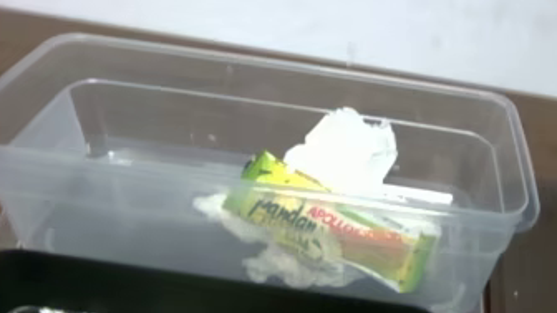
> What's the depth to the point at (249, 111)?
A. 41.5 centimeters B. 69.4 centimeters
A
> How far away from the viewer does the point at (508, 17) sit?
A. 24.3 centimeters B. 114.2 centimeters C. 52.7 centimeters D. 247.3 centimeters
C
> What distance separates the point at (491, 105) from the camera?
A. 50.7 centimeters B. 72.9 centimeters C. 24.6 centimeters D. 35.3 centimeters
D
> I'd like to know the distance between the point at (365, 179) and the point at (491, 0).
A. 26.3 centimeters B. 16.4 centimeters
A
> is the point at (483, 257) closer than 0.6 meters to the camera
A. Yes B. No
A
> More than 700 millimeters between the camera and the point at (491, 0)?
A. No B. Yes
A
